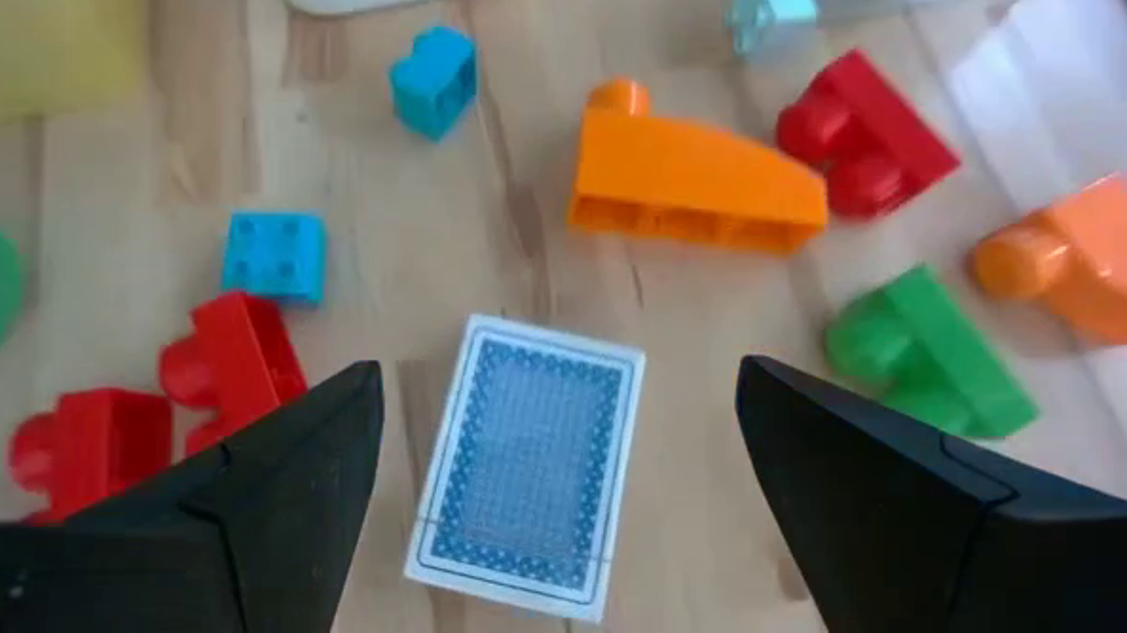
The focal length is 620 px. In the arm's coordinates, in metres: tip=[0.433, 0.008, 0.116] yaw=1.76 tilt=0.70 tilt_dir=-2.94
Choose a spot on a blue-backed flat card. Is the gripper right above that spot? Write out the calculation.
Blue-backed flat card: pixel (530, 463)
Spot straight below the gripper: (549, 449)
Error right in the image ≈ -0.006 m
Error up in the image ≈ -0.005 m
Image right, in the arm's axes = (cos(yaw), sin(yaw)) = (cos(1.76), sin(1.76)) = (-0.188, 0.982)
Image up, in the arm's axes = (-sin(yaw), cos(yaw)) = (-0.982, -0.188)
Move = error right × image right + error up × image up = -0.006 × (-0.188, 0.982) + (-0.005) × (-0.982, -0.188) = (0.006, -0.005) m
Target = tip + move = (0.433, 0.008) + (0.006, -0.005) = (0.439, 0.003) m
Distance to move = √(0.006² + (-0.005)²) = 0.008 m
Lined up (within 0.02 m)? 0.008 < 0.02, so yes
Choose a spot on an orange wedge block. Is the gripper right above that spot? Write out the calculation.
Orange wedge block: pixel (695, 186)
Spot straight below the gripper: (549, 449)
Error right in the image ≈ 0.055 m
Error up in the image ≈ 0.093 m
Image right, in the arm's axes = (cos(yaw), sin(yaw)) = (cos(1.76), sin(1.76)) = (-0.188, 0.982)
Image up, in the arm's axes = (-sin(yaw), cos(yaw)) = (-0.982, -0.188)
Move = error right × image right + error up × image up = 0.055 × (-0.188, 0.982) + 0.093 × (-0.982, -0.188) = (-0.102, 0.037) m
Target = tip + move = (0.433, 0.008) + (-0.102, 0.037) = (0.331, 0.045) m
Distance to move = √((-0.102)² + 0.037²) = 0.109 m
Lined up (within 0.02 m)? 0.109 ≥ 0.02, so no
